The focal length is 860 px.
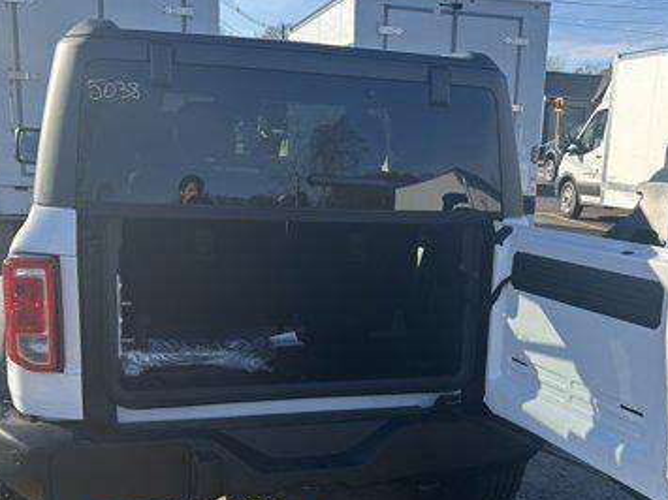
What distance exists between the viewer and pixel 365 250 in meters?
3.87

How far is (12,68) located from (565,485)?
8393 millimetres

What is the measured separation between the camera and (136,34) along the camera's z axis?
3216 mm

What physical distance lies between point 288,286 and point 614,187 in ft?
45.4

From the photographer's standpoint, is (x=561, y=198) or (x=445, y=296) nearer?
(x=445, y=296)

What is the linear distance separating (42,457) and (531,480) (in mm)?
2763

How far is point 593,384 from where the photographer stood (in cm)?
298

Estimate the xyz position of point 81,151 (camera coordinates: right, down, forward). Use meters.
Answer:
(-0.85, -0.33, 3.09)

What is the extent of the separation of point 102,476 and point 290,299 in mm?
1233

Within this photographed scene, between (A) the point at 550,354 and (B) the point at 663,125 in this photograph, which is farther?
(B) the point at 663,125

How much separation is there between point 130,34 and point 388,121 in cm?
101

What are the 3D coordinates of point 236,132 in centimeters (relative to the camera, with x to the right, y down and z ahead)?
(-36, -44, 337)

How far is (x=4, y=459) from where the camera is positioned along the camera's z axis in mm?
3003

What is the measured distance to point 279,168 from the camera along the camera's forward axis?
3.35 meters

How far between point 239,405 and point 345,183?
36.9 inches

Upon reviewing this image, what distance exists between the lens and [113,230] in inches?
120

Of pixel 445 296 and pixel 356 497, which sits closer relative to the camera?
pixel 445 296

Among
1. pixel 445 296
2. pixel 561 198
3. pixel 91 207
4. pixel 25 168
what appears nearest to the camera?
pixel 91 207

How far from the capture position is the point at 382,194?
11.3 ft

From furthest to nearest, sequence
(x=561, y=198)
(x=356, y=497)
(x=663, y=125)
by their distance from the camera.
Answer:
(x=561, y=198) > (x=663, y=125) > (x=356, y=497)

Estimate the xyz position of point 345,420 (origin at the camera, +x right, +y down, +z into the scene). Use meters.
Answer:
(0.04, 0.65, 3.29)

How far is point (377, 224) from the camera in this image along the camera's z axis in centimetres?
362

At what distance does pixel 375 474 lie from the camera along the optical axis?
10.5 feet
